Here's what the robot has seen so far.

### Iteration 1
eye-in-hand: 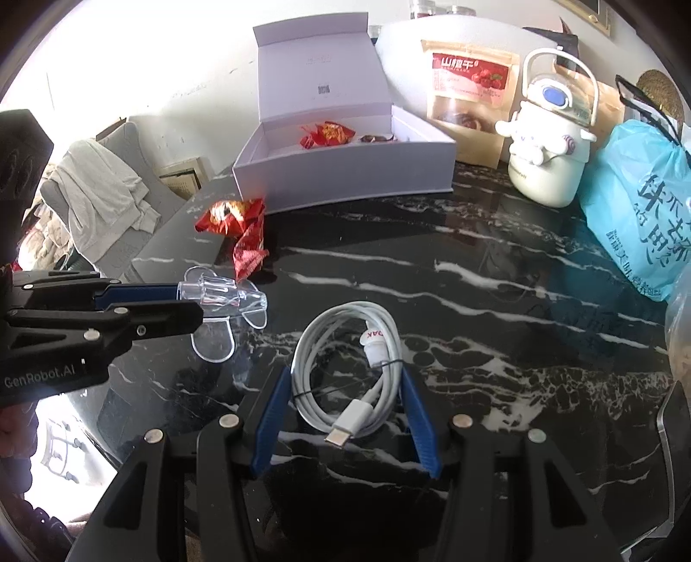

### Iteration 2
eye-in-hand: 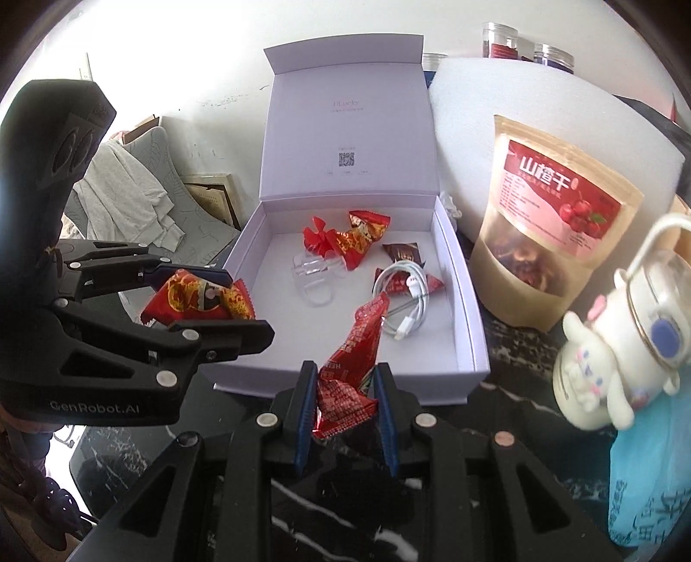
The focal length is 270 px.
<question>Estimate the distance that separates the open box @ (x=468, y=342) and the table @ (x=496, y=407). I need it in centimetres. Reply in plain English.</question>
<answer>The distance from the open box @ (x=468, y=342) to the table @ (x=496, y=407) is 6.6 cm.</answer>
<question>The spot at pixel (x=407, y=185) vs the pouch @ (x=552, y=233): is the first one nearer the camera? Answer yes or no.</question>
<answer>No.</answer>
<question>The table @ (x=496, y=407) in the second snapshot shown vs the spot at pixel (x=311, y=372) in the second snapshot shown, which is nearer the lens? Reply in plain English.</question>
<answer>Of the table @ (x=496, y=407) in the second snapshot shown and the spot at pixel (x=311, y=372) in the second snapshot shown, the lower depth value goes to the spot at pixel (x=311, y=372) in the second snapshot shown.</answer>
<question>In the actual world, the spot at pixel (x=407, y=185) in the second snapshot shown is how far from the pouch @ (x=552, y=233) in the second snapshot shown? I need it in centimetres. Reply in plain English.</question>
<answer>From the spot at pixel (x=407, y=185) in the second snapshot shown to the pouch @ (x=552, y=233) in the second snapshot shown it is 17.7 cm.</answer>
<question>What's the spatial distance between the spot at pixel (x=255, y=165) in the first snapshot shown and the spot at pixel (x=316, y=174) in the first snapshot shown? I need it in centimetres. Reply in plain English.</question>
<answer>The real-world distance between the spot at pixel (x=255, y=165) in the first snapshot shown and the spot at pixel (x=316, y=174) in the first snapshot shown is approximately 5.8 cm.</answer>
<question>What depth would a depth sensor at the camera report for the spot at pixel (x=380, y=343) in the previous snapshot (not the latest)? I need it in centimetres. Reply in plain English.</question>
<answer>The distance between the lens and the spot at pixel (x=380, y=343) in the previous snapshot (not the latest) is 12.7 cm.</answer>
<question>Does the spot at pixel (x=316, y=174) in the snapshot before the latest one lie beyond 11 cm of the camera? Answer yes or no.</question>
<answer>Yes.</answer>
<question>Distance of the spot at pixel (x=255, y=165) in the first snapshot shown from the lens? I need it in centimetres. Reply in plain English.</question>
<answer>Along the camera's viewing axis, the spot at pixel (x=255, y=165) in the first snapshot shown is 21.1 cm out.</answer>
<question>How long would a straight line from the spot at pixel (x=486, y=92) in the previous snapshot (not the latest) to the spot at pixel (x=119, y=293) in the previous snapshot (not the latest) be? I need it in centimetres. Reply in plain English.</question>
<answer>The distance from the spot at pixel (x=486, y=92) in the previous snapshot (not the latest) to the spot at pixel (x=119, y=293) in the previous snapshot (not the latest) is 42.4 cm.</answer>
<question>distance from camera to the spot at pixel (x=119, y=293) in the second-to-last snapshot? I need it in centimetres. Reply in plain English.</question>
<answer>The camera is separated from the spot at pixel (x=119, y=293) in the second-to-last snapshot by 11.0 cm.</answer>
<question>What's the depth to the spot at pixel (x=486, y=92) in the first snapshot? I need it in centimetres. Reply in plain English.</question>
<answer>The image puts the spot at pixel (x=486, y=92) in the first snapshot at a depth of 22.6 cm.</answer>
